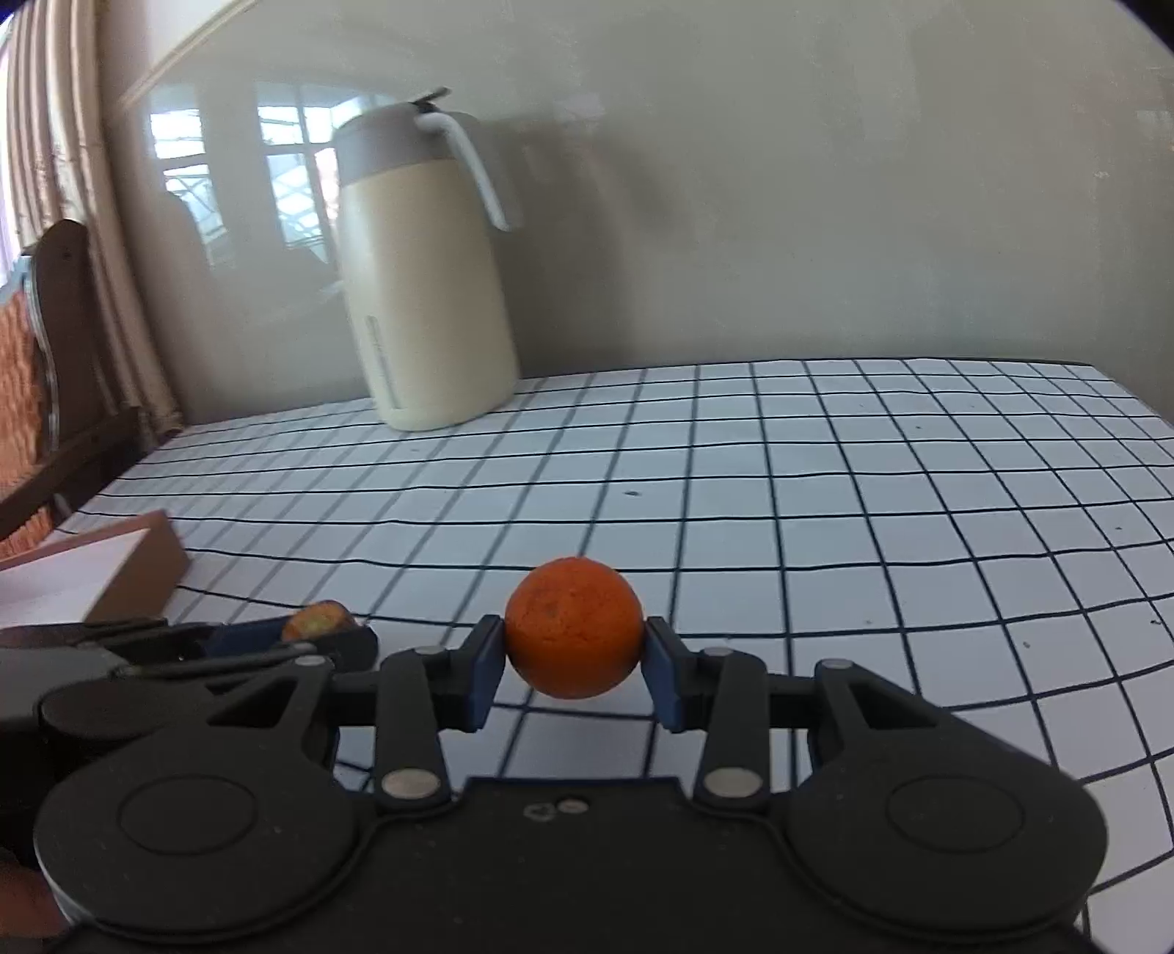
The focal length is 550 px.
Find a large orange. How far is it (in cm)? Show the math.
Pixel: (572, 617)
Opposite edges: (574, 557), (574, 698)
Apparent span = 698 - 557 = 141 px
Real span ~ 3.7 cm
Depth = focal length * real span / apparent span = 550 * 3.7 / 141 = 14.4 cm
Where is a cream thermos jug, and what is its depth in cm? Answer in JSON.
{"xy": [425, 306], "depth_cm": 38.9}
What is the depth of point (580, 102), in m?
0.39
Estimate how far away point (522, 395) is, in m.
0.47
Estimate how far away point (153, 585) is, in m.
0.27
